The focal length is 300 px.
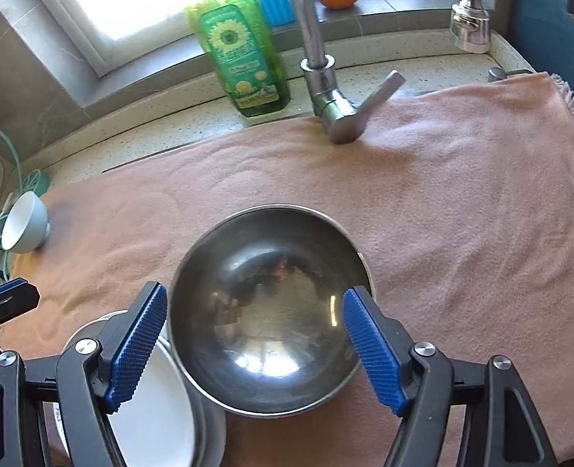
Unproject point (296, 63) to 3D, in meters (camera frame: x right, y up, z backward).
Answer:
(0.020, 0.264, -0.409)

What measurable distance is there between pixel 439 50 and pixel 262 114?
0.33 m

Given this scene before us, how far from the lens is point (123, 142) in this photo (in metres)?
0.48

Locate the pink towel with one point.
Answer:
(466, 204)

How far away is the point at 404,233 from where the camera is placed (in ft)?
0.84

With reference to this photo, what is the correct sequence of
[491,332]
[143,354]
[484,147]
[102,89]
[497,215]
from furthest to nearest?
1. [102,89]
2. [484,147]
3. [497,215]
4. [491,332]
5. [143,354]

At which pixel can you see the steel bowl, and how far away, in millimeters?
(270,315), 212 millimeters

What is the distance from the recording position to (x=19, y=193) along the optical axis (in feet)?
1.51

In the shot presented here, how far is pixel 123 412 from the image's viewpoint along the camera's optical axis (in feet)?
0.74

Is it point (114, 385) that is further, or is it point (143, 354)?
point (143, 354)

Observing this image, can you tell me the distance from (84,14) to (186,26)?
21.8 cm

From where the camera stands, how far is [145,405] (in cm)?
22.8

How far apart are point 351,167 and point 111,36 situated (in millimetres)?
542

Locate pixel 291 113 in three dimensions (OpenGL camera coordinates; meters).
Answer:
(0.009, 0.170, -0.401)

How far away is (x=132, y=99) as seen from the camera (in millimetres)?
445

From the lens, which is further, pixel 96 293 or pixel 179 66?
pixel 179 66

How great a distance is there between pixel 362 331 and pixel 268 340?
0.391 ft

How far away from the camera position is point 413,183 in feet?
0.89

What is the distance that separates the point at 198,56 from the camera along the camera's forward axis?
39.6cm
